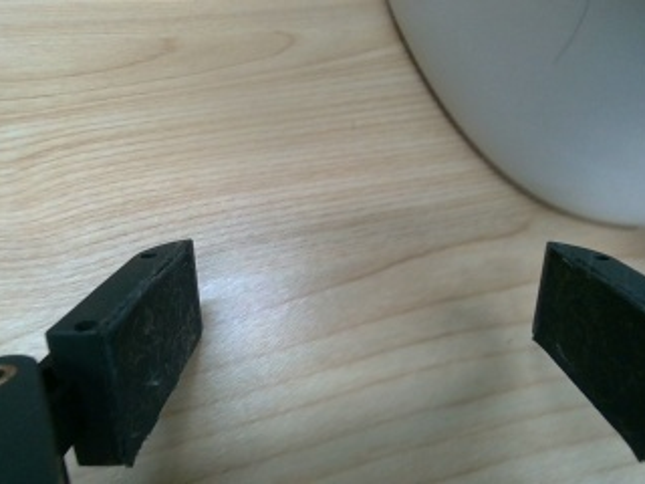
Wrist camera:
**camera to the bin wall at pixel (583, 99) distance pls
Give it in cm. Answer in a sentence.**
The distance from the camera to the bin wall at pixel (583, 99) is 10.5 centimeters.

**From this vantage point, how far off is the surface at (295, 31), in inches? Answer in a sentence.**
From where the picture was taken, the surface at (295, 31) is about 6.5 inches away.

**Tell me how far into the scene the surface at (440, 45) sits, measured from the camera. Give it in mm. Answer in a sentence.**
The depth of the surface at (440, 45) is 139 millimeters.

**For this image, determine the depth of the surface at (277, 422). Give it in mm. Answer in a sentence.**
The camera is separated from the surface at (277, 422) by 96 millimeters.

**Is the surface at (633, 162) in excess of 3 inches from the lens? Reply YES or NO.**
YES.

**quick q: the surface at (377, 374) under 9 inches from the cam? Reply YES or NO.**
YES.

